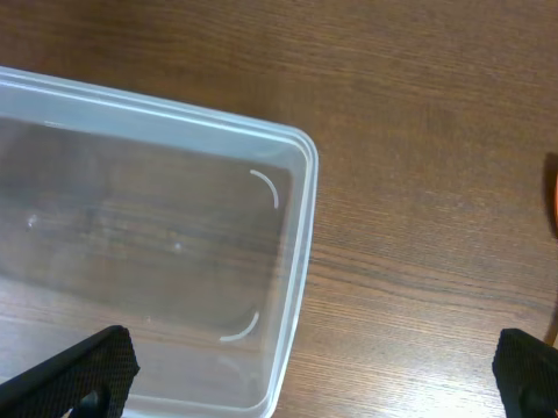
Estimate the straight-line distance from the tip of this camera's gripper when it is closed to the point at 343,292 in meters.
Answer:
0.239

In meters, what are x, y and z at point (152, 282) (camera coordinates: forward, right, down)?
(0.338, -0.109, 0.064)

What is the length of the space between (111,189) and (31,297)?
0.118 meters

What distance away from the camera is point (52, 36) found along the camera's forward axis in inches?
13.39

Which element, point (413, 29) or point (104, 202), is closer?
point (413, 29)

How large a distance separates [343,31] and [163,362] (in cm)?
32.9

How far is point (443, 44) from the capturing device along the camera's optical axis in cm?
31.5

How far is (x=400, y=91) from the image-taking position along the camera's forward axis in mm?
318

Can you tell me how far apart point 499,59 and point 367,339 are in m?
0.270

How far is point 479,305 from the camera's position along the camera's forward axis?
31.6 cm

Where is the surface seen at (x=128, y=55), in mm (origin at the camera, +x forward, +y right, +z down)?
(336, -129, -133)

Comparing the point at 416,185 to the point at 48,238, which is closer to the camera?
the point at 416,185

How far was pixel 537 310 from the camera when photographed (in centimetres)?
31.2

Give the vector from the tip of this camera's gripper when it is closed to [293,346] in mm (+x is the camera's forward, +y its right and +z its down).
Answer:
(235, 6, 86)

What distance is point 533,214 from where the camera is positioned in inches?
12.23

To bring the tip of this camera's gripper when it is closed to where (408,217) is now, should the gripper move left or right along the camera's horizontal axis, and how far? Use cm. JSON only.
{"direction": "right", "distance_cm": 10.5}

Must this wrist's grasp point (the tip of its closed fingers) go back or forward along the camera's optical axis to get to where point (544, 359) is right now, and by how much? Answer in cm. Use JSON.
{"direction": "back", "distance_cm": 2.4}

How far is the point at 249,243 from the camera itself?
1.085ft

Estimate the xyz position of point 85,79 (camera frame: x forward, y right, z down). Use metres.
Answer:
(0.339, -0.166, -0.112)

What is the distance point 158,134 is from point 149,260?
0.110 meters

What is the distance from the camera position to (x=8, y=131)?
345 millimetres

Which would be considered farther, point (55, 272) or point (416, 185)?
point (55, 272)

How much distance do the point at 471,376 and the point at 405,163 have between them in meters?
0.198

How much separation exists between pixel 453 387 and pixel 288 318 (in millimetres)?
158

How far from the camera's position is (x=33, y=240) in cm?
34.6
